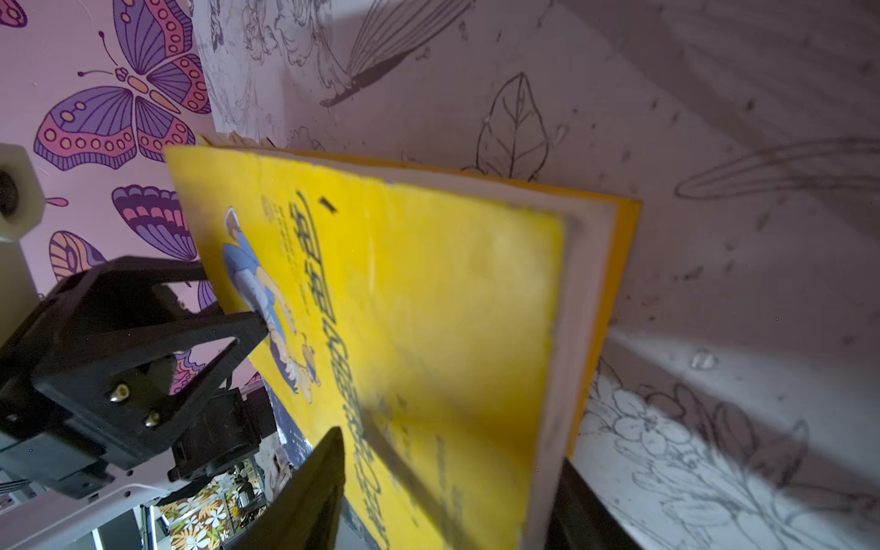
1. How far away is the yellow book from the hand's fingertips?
approx. 2.9 centimetres
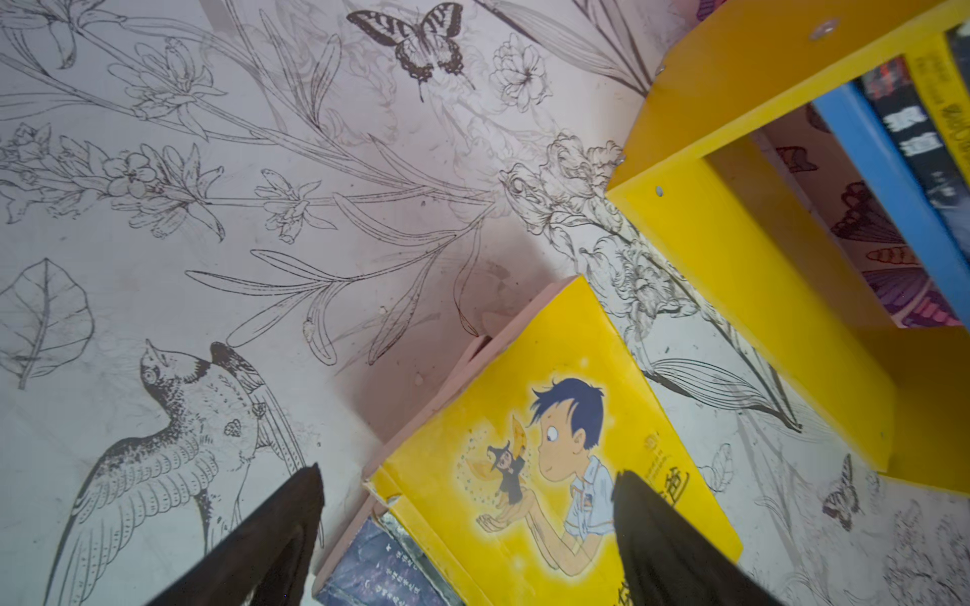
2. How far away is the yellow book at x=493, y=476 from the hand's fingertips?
approx. 7.9 centimetres
